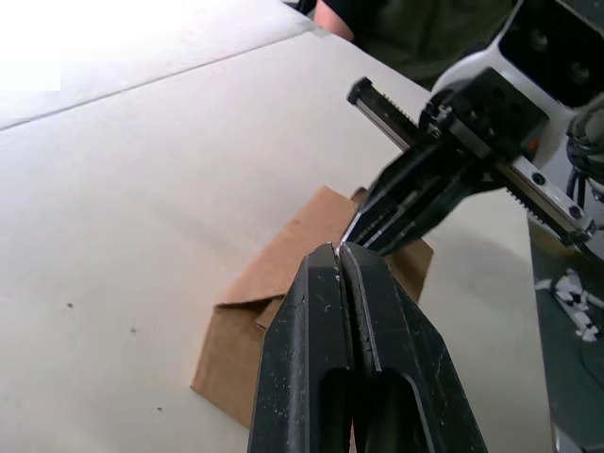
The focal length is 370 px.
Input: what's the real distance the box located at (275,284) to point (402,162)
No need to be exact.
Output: 3 inches.
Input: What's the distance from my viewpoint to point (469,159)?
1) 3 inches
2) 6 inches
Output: 2
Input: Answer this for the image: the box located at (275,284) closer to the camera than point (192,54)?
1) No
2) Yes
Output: 2
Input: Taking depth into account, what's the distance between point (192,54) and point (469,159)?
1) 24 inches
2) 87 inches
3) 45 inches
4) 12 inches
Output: 4
